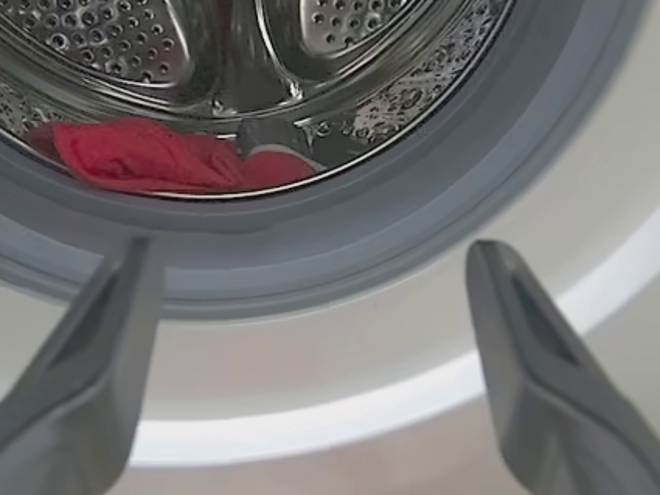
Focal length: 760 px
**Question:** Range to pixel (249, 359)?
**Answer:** Roughly 34.7 centimetres.

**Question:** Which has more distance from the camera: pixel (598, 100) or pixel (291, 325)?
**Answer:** I think pixel (291, 325).

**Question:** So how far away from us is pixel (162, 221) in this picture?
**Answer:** About 34.1 centimetres from the camera.

